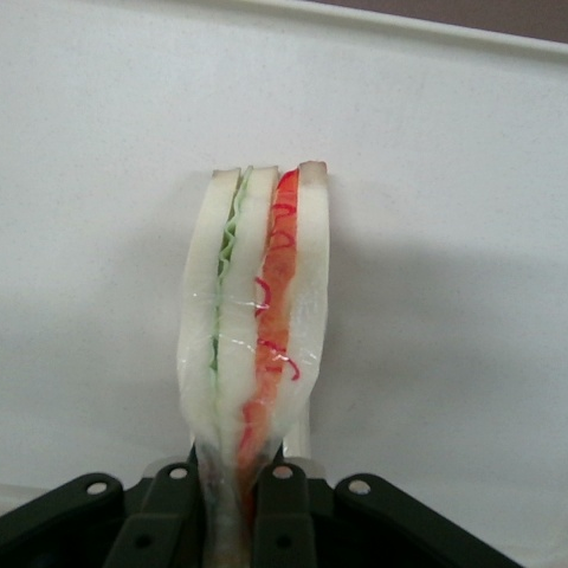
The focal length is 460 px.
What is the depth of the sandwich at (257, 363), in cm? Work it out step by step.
True size ~ 4.1 cm
Edge pixels: (177, 357), (318, 369)
Apparent size = sqrt((318 - 177)**2 + (369 - 357)**2) = 142 px
Depth = focal length * true size / apparent size = 460 * 4.1 / 142 = 13.3 cm
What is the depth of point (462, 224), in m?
0.207
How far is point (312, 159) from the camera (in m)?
0.200
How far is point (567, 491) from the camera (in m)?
0.245
